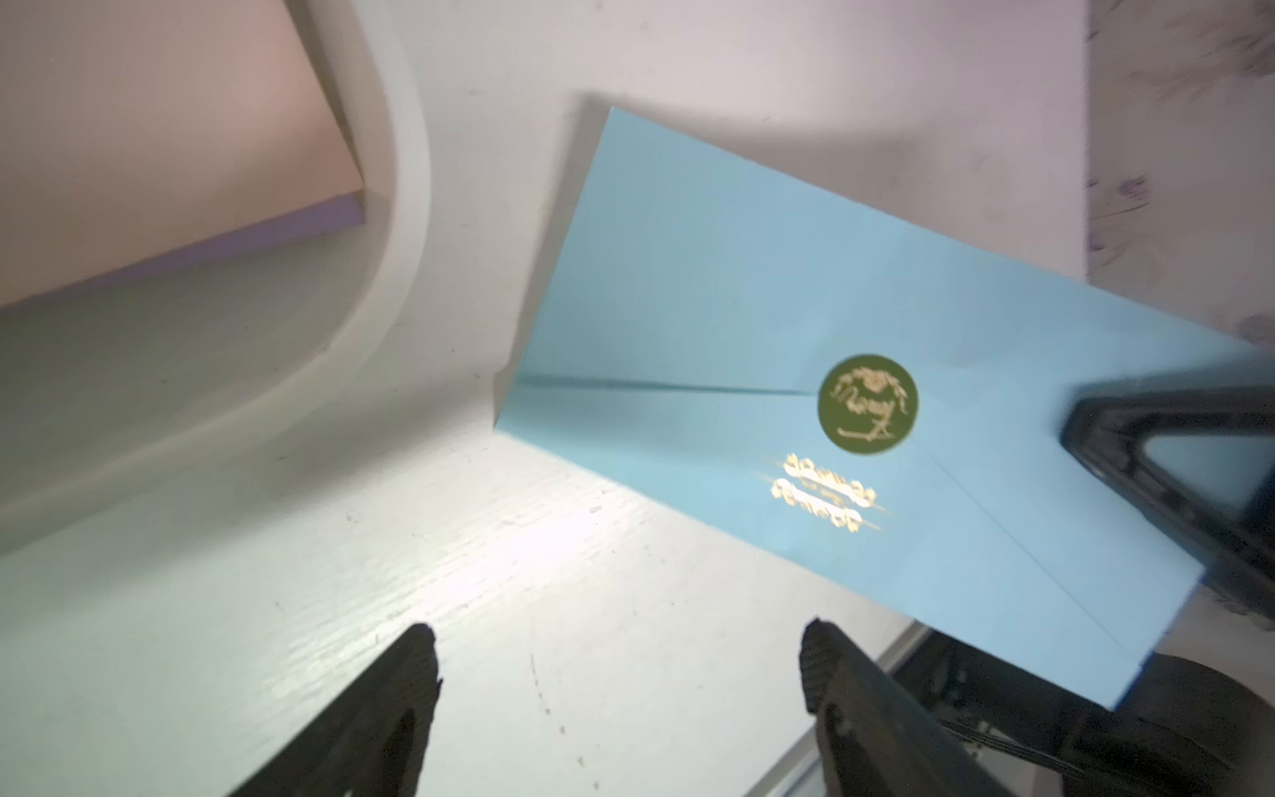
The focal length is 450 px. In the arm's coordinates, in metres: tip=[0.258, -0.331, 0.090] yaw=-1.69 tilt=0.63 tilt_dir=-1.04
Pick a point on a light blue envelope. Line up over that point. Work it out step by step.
Light blue envelope: at (758, 275)
Going straight down, the gripper lands at: (523, 521)
Error right in the picture ≈ 0.068 m
Error up in the picture ≈ 0.082 m
Picture right, in the arm's axes = (cos(yaw), sin(yaw)) = (cos(-1.69), sin(-1.69)) = (-0.119, -0.993)
Picture up, in the arm's axes = (-sin(yaw), cos(yaw)) = (0.993, -0.119)
Move = error right * picture right + error up * picture up = 0.068 * (-0.119, -0.993) + 0.082 * (0.993, -0.119) = (0.073, -0.077) m
New position = tip + move = (0.258, -0.331) + (0.073, -0.077) = (0.331, -0.408) m
Length of the move = sqrt(0.073^2 + (-0.077)^2) = 0.106 m
Lined up before moving (within 0.02 m)? 0.106 >= 0.02, so no
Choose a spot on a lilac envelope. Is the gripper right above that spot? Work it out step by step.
Lilac envelope: at (207, 249)
Going straight down, the gripper lands at: (523, 521)
Error right in the picture ≈ -0.078 m
Error up in the picture ≈ 0.082 m
Picture right, in the arm's axes = (cos(yaw), sin(yaw)) = (cos(-1.69), sin(-1.69)) = (-0.119, -0.993)
Picture up, in the arm's axes = (-sin(yaw), cos(yaw)) = (0.993, -0.119)
Move = error right * picture right + error up * picture up = -0.078 * (-0.119, -0.993) + 0.082 * (0.993, -0.119) = (0.091, 0.068) m
New position = tip + move = (0.258, -0.331) + (0.091, 0.068) = (0.349, -0.263) m
Length of the move = sqrt(0.091^2 + 0.068^2) = 0.114 m
Lined up (within 0.02 m)? 0.114 >= 0.02, so no
